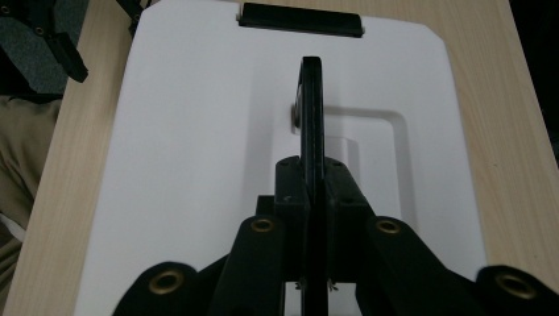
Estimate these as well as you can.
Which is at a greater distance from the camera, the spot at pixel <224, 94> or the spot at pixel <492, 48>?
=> spot at pixel <492, 48>
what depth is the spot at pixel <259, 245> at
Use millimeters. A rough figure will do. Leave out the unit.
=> 63
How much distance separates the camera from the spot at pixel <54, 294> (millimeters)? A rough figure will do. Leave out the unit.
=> 263
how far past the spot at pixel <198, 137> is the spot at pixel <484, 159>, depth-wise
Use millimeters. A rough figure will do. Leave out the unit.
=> 236
